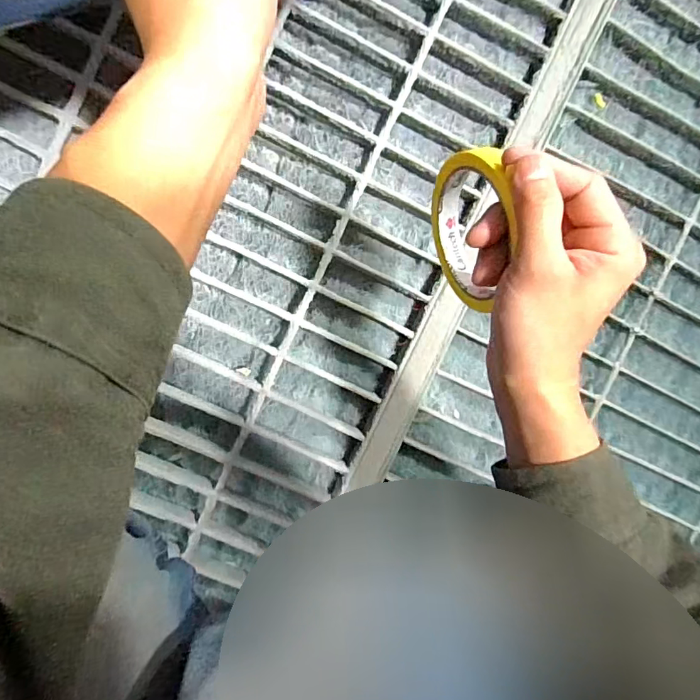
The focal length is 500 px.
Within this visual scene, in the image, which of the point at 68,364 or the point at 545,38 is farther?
the point at 545,38

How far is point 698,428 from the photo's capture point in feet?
1.926

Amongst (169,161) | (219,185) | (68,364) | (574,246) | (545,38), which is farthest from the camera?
(545,38)

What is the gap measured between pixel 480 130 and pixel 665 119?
0.649 feet

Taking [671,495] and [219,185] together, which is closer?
[219,185]

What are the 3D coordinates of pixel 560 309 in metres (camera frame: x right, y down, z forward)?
(0.103, -0.020, 0.244)

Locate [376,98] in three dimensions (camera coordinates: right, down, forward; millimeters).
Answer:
(26, -248, 489)

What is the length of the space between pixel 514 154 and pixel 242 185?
0.351 m

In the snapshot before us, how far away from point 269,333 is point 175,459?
171mm

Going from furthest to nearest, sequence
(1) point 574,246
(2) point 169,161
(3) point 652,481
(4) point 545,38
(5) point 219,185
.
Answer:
(3) point 652,481, (4) point 545,38, (1) point 574,246, (5) point 219,185, (2) point 169,161

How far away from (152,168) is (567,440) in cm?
23.1

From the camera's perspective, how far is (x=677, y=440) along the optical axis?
57.2 cm

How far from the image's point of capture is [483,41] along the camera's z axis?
507 mm

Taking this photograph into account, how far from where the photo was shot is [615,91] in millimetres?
513

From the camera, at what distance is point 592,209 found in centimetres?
24.5

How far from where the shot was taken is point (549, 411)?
257 millimetres

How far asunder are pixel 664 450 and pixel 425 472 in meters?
0.289

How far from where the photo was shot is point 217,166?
18.9 centimetres

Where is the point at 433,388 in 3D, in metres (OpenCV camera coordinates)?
(0.089, 0.040, 0.528)

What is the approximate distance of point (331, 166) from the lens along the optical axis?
50.3 centimetres

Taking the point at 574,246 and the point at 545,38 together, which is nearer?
the point at 574,246

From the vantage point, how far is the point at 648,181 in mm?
535
